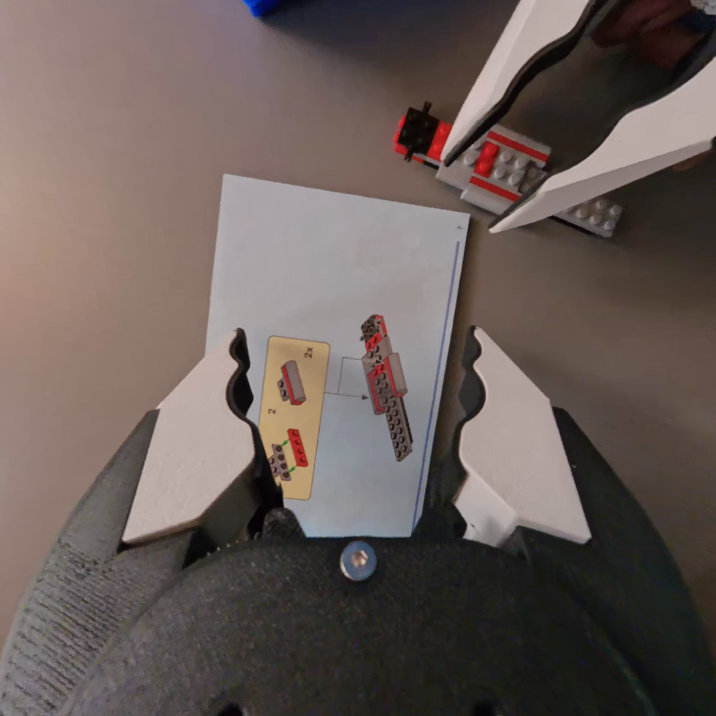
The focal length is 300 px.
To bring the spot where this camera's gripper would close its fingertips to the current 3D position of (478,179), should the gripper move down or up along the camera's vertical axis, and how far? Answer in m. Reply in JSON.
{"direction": "up", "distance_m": 0.071}

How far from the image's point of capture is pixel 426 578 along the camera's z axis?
48 mm

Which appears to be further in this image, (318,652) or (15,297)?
(15,297)

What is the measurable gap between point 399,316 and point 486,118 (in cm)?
8.6

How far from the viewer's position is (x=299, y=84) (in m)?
0.148

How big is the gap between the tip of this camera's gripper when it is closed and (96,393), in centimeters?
14.0

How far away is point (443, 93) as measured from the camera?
152 mm

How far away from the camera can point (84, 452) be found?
6.20 inches

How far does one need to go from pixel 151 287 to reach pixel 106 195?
4.8 centimetres

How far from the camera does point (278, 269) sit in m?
0.154

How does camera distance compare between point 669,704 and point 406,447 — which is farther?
point 406,447

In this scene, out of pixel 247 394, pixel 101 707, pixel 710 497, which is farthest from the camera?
pixel 710 497

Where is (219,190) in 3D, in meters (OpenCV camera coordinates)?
(-0.069, -0.084, 0.150)

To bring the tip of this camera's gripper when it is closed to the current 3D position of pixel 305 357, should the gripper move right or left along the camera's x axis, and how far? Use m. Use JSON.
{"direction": "left", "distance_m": 0.028}

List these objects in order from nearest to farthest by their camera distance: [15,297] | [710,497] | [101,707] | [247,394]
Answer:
[101,707], [247,394], [15,297], [710,497]

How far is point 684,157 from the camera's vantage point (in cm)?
9.5

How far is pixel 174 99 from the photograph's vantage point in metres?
0.146

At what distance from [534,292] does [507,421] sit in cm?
11.1

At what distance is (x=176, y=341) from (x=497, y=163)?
18.4 centimetres

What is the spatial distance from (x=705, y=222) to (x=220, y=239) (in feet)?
0.848

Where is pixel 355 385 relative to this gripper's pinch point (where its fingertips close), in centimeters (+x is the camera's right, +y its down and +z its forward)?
(-0.2, 3.1, 0.8)

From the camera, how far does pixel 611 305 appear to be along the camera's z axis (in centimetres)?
16.4

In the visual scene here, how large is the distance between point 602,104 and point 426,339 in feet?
0.495

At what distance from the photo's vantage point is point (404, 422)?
0.535ft

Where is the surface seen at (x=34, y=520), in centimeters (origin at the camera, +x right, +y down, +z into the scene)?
(-17.1, 8.6, 15.9)

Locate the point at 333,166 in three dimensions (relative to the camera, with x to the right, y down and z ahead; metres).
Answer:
(-0.012, -0.097, 0.152)

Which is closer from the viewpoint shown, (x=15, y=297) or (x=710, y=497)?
(x=15, y=297)
